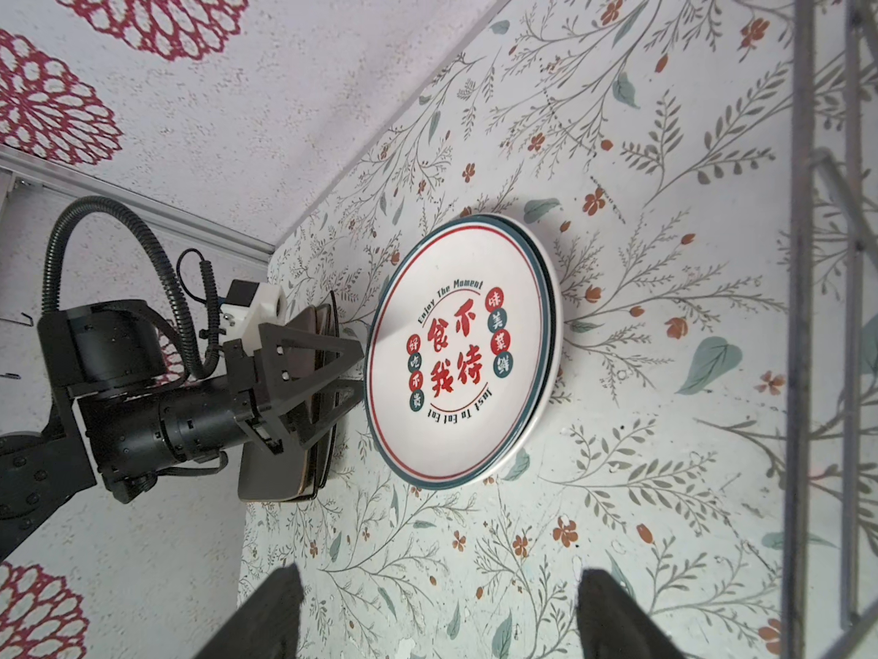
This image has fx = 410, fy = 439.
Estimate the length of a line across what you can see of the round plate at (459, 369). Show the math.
Real size ≈ 19.6 cm
Edge pixels: (438, 488), (487, 216)
Size in pixels = √((487 − 438)² + (488 − 216)²) = 276 px
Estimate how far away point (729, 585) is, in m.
0.190
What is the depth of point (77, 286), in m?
0.616
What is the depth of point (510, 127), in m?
0.350
